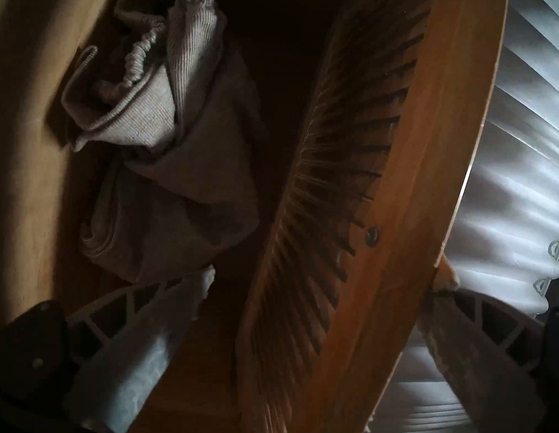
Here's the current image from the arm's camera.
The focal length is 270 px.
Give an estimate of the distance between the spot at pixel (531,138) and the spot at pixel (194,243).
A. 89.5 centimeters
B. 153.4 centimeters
B.
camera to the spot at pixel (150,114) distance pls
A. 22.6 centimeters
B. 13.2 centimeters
B.
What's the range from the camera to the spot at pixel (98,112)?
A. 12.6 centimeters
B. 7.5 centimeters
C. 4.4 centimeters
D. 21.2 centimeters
A.
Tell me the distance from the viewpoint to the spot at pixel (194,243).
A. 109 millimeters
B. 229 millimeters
B.
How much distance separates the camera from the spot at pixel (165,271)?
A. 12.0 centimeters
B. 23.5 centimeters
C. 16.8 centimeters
B.
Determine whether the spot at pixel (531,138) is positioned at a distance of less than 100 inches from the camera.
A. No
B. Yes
B.
